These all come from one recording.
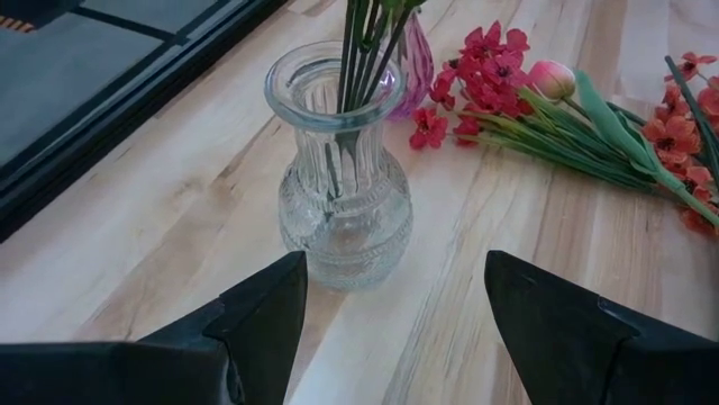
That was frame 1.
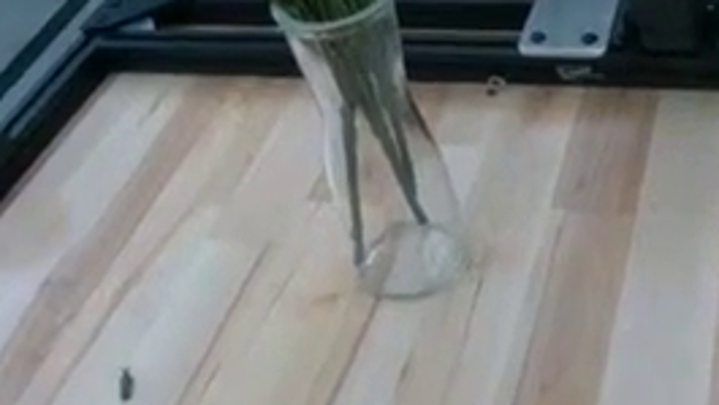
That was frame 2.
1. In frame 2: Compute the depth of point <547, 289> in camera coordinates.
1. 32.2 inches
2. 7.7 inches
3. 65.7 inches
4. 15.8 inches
4
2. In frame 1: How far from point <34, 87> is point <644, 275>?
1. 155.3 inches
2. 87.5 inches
2
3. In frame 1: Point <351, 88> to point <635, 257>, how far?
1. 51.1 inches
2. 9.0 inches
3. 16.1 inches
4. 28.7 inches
2
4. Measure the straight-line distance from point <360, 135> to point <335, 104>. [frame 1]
0.6 inches
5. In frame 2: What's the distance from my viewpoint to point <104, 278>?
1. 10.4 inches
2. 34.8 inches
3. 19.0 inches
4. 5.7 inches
3
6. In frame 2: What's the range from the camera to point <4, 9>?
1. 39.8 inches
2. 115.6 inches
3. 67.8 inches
2
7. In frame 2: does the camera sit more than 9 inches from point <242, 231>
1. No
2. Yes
2
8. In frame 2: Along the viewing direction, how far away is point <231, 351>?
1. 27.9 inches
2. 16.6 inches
2
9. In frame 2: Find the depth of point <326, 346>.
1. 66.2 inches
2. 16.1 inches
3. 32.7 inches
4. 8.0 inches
2
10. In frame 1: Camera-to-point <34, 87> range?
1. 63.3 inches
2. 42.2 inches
1
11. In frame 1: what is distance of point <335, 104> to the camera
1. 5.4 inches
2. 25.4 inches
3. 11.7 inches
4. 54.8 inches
1
